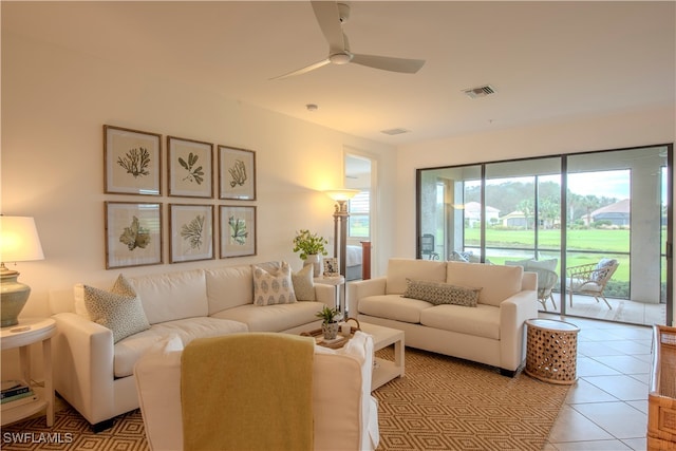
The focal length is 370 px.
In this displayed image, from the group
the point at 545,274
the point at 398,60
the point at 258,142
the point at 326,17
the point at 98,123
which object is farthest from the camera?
the point at 545,274

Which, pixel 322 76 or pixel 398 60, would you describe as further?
pixel 322 76

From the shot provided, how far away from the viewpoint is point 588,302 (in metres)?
5.15

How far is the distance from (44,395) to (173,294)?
108 centimetres

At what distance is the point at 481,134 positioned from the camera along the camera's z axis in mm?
5824

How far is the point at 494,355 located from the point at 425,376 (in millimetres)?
654

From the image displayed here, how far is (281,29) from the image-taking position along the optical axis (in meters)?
2.57

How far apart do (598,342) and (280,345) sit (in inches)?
167

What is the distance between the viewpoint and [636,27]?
8.41 feet

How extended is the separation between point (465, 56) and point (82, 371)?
11.7 ft

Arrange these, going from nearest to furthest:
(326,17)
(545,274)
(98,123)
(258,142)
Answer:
(326,17) < (98,123) < (258,142) < (545,274)

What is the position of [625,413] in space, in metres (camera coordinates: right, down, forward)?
(2.03, 1.33, 2.58)

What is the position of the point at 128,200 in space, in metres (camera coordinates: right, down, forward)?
(-1.86, -0.23, 3.25)

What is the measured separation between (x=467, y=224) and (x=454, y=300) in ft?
8.75

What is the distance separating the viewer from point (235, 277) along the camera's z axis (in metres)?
3.76

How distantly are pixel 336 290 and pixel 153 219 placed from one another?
7.29 ft

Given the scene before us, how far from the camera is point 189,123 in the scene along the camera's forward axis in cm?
371

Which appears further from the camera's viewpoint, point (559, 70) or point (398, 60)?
point (559, 70)

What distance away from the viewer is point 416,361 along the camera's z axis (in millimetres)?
3533

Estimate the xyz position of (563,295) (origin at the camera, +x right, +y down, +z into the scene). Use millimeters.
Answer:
(3200, 989, 5191)

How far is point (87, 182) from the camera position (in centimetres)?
301

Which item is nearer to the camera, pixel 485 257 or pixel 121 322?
pixel 121 322

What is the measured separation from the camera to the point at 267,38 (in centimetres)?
270
